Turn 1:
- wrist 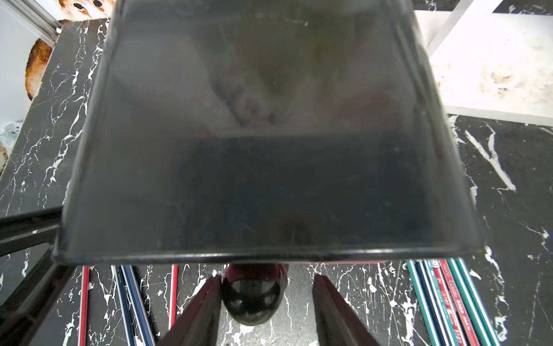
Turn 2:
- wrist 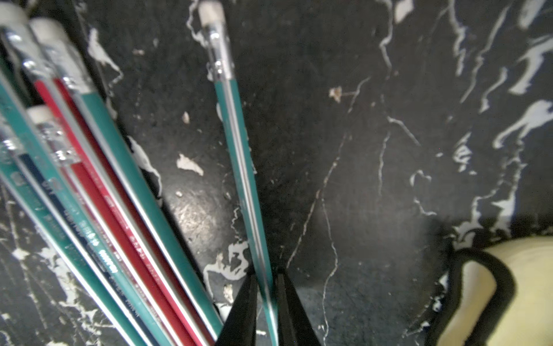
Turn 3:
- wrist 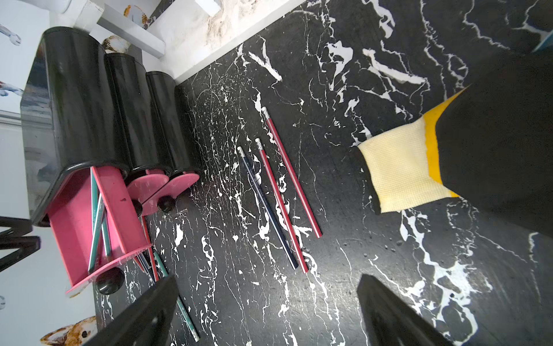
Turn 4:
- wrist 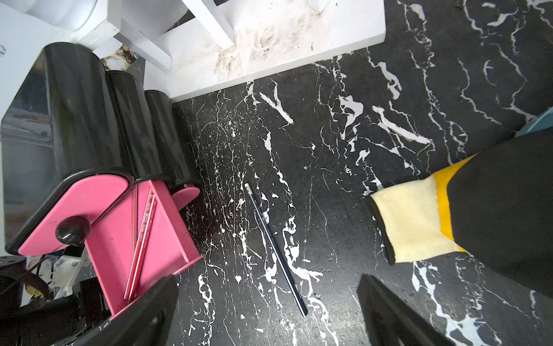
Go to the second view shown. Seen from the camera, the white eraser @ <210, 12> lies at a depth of 60 millimetres.
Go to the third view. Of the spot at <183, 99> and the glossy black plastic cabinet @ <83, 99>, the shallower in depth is the glossy black plastic cabinet @ <83, 99>.
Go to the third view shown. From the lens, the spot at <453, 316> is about 184 millimetres away.
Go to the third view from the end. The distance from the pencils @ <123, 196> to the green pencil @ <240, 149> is 49 millimetres.
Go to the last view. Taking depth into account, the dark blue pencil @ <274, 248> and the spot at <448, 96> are 274 millimetres apart.
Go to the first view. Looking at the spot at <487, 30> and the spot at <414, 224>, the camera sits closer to the spot at <414, 224>.
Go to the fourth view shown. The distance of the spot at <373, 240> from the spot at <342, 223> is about 39 millimetres.
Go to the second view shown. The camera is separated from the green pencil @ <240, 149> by 72 millimetres.
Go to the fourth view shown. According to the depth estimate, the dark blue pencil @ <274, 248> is 280 millimetres from the camera.
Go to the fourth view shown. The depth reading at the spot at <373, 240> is 233 millimetres.
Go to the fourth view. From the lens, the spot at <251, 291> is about 292 millimetres away.
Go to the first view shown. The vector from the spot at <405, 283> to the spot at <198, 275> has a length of 247 millimetres.
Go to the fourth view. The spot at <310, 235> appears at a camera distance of 265 millimetres.
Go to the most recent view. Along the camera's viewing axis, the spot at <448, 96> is 218 millimetres out.
